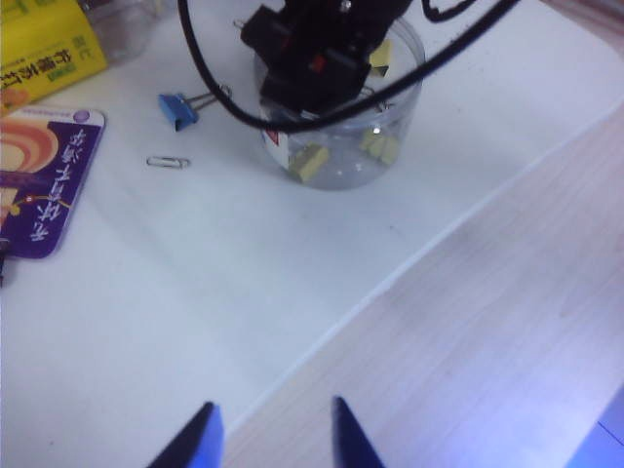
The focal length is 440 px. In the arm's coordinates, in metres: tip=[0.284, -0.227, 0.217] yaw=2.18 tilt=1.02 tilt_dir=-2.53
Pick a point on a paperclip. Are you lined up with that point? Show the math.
Paperclip: at (161, 161)
Spot straight below the gripper: (298, 460)
Offset right in the image ≈ -0.097 m
Offset up in the image ≈ 0.170 m
Image right, in the arm's axes = (cos(yaw), sin(yaw)) = (cos(2.18), sin(2.18)) = (-0.572, 0.820)
Image up, in the arm's axes = (-sin(yaw), cos(yaw)) = (-0.820, -0.572)
Move = offset right · image right + offset up · image up = -0.097 · (-0.572, 0.820) + 0.170 · (-0.820, -0.572) = (-0.084, -0.177) m
Target = tip + move = (0.284, -0.227) + (-0.084, -0.177) = (0.200, -0.404) m
Distance to move = √((-0.084)² + (-0.177)²) = 0.196 m
Lined up (within 0.02 m)? 0.196 ≥ 0.02, so no
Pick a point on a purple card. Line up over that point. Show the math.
Purple card: at (49, 141)
Spot straight below the gripper: (298, 460)
Offset right in the image ≈ -0.169 m
Offset up in the image ≈ 0.178 m
Image right, in the arm's axes = (cos(yaw), sin(yaw)) = (cos(2.18), sin(2.18)) = (-0.572, 0.820)
Image up, in the arm's axes = (-sin(yaw), cos(yaw)) = (-0.820, -0.572)
Move = offset right · image right + offset up · image up = -0.169 · (-0.572, 0.820) + 0.178 · (-0.820, -0.572) = (-0.049, -0.240) m
Target = tip + move = (0.284, -0.227) + (-0.049, -0.240) = (0.235, -0.467) m
Distance to move = √((-0.049)² + (-0.240)²) = 0.245 m
Already lined up (within 0.02 m)? 0.245 ≥ 0.02, so no
